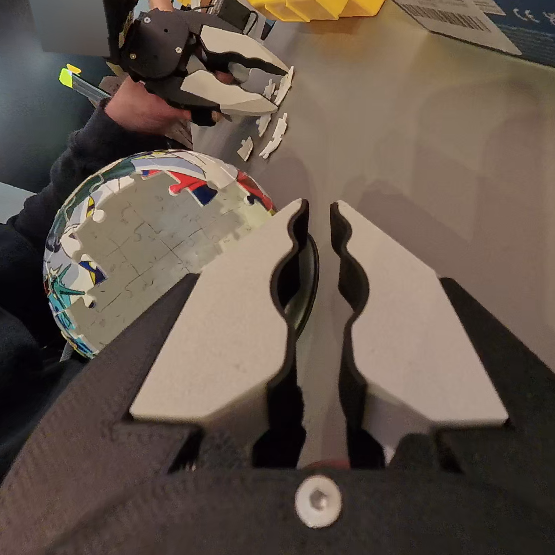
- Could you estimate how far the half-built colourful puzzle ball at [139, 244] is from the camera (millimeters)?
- 174 millimeters.
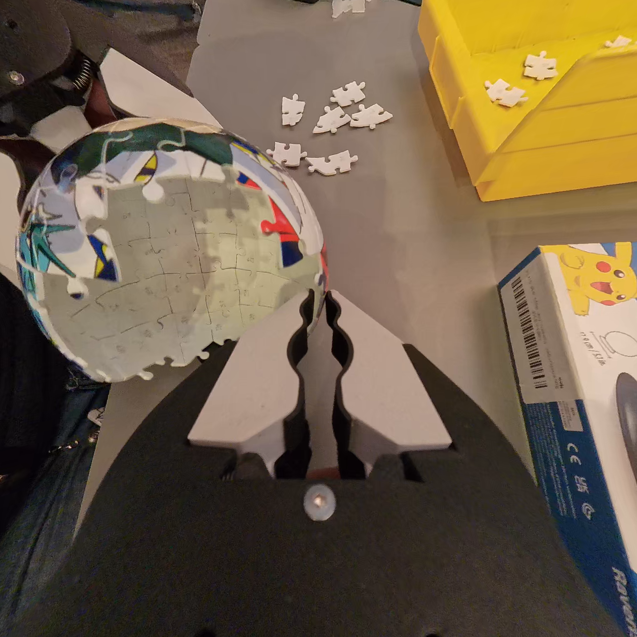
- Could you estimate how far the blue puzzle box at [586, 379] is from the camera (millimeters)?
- 123 millimeters.
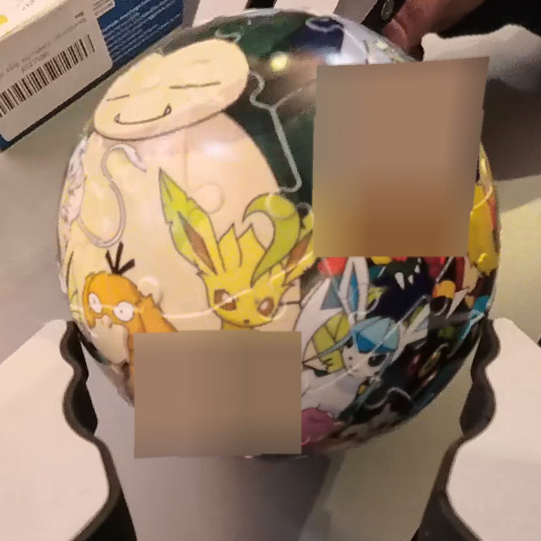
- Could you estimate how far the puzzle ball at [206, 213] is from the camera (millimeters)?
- 94 millimeters.
